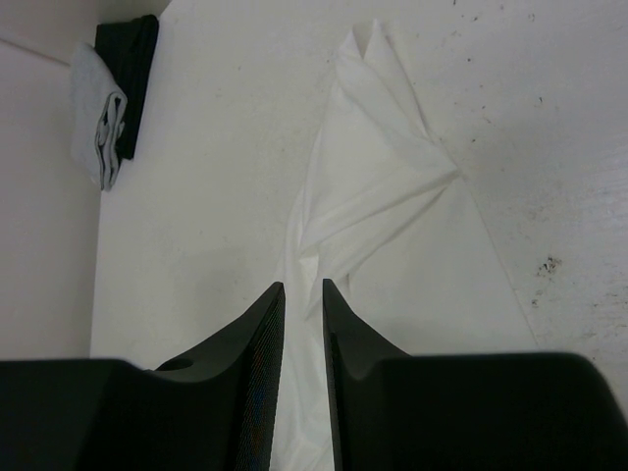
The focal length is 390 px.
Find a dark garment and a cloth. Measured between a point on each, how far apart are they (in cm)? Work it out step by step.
Dark garment: pixel (125, 44), depth ≈ 57.7 cm
Cloth: pixel (99, 102), depth ≈ 57.3 cm
Gap in the image plane ≈ 9.6 cm
Depth gap = 57.7 − 57.3 = 0.4 cm
Total distance = √(gap in the image plane² + depth gap²) = √(9.6² + 0.4²) = 9.6 cm
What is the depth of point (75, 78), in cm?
62.4
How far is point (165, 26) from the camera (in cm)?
55.5
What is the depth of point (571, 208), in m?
0.17
